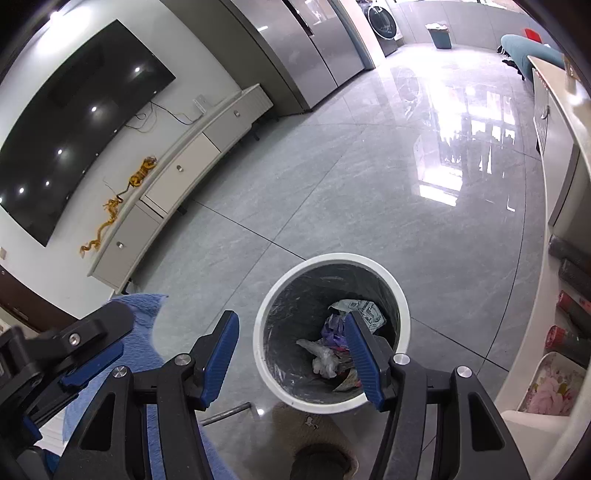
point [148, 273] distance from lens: 55in
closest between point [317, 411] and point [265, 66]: point [317, 411]
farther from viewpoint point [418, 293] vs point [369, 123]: point [369, 123]
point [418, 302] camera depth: 20in
